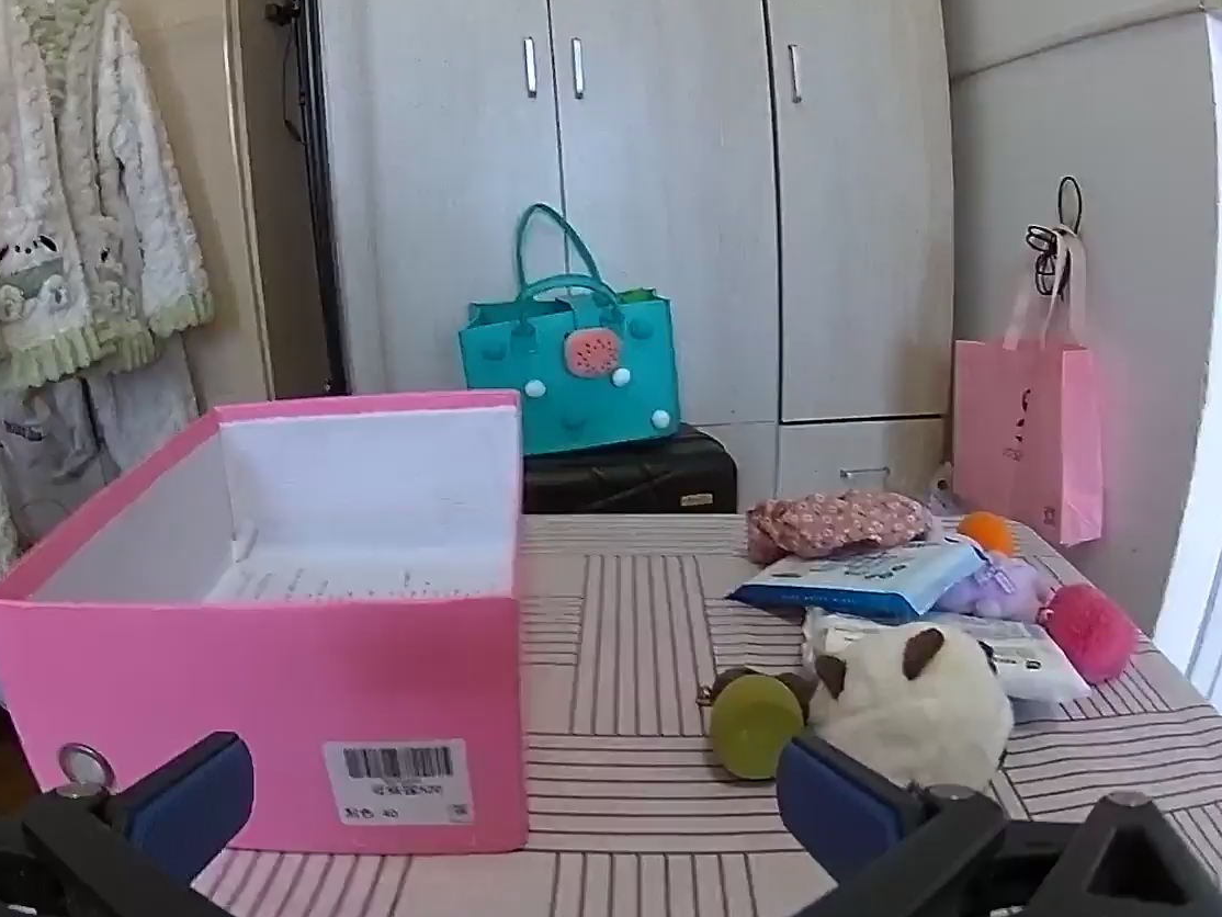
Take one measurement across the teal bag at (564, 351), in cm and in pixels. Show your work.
Physical size ≈ 30.2 cm
Opposite edges: (503, 301), (668, 436)
Size in pixels = √((668 - 503)² + (436 - 301)²) = 213 px
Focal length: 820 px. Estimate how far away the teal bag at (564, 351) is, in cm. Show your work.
Depth = focal length · physical size / size in pixels = 820 · 30.2 / 213 = 116.3 cm
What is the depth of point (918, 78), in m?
1.08
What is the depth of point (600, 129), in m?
1.12
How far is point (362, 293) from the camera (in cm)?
120.6
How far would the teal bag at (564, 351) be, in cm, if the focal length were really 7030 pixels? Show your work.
Depth = focal length · physical size / size in pixels = 7030 · 30.2 / 213 = 996.7 cm
